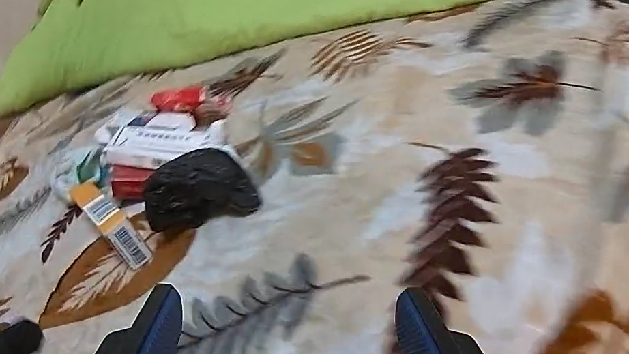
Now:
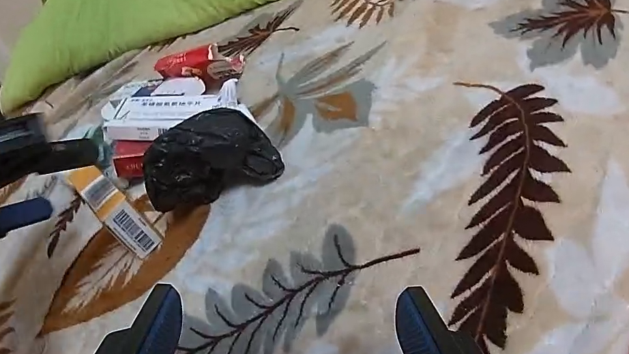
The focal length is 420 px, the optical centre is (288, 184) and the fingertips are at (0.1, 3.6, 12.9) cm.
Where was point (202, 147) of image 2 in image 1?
[196, 180]
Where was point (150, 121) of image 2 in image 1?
[145, 150]
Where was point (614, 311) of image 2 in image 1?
[520, 332]
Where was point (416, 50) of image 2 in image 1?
[382, 110]
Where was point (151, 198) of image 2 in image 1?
[148, 219]
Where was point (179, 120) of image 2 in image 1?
[173, 153]
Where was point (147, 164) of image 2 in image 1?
[146, 190]
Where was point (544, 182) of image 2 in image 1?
[473, 230]
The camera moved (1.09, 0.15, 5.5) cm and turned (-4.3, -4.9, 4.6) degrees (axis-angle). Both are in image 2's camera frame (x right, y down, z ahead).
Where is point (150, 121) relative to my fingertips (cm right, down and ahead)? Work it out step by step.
Same point in image 1: (145, 150)
Lens distortion: small
With the camera's turn undone = (145, 150) rotated by (4.3, 4.9, -4.6) degrees = (180, 129)
Disparity in x = 180 - 150 = 30 px
Pixels from centre = 180 - 288 = -108 px
Depth = (focal length · move right - pixels from centre · move ahead) / disparity = (420 · 1.09 - (-108) · 5.5) / 30 = (457.8 - (-594)) / 30 = 1051.8 / 30 = 35.1 cm
Right of the camera ≈ -12.0 cm
Down from the camera ≈ -5.5 cm
Offset = (right, down, depth) - fingertips = (-12.0, -5.5, 35.1) - (0.1, 3.6, 12.9) = (-12.1, -9.1, 22.2) cm
Would closing now pinch that exact spot? no
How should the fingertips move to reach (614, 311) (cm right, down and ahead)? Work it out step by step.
Same point in image 1: (520, 332)
Lens distortion: too large to triangulate
Depth ≈ 13.2 cm
Right of the camera ≈ 13.8 cm
Down from the camera ≈ 5.4 cm
Offset = (right, down, depth) - fingertips = (13.8, 5.4, 13.2) - (0.1, 3.6, 12.9) = (13.7, 1.8, 0.3) cm
Would closing now pinch that exact spot? no
